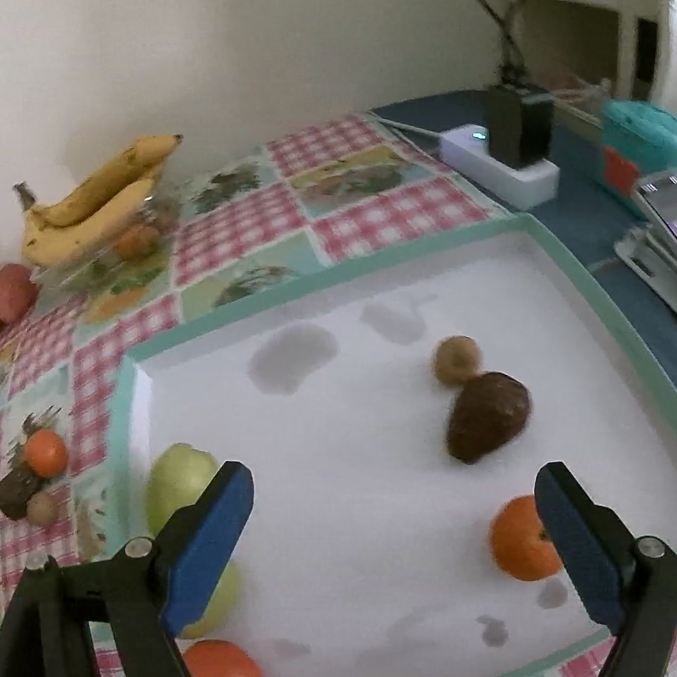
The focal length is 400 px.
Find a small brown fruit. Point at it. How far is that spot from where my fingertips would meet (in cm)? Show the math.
Where the fingertips would meet: pixel (394, 468), depth ≈ 12.9 cm
Small brown fruit: pixel (458, 357), depth ≈ 19.3 cm
Ahead = object depth - fingertip depth = 19.3 - 12.9 = 6.4 cm
Right of the fingertips ≈ 3.2 cm
Down from the fingertips ≈ -3.8 cm
Straight-line distance = √(ahead² + right² + down²) = √(6.4² + 3.2² + (-3.8)²) = 8.1 cm
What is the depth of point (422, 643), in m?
0.138
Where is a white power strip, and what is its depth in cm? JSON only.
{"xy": [530, 186], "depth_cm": 27.8}
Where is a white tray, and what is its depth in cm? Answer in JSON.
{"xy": [377, 609], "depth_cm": 14.9}
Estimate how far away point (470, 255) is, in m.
0.252
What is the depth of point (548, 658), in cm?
11.9
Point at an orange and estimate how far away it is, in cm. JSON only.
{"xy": [519, 543], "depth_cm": 13.4}
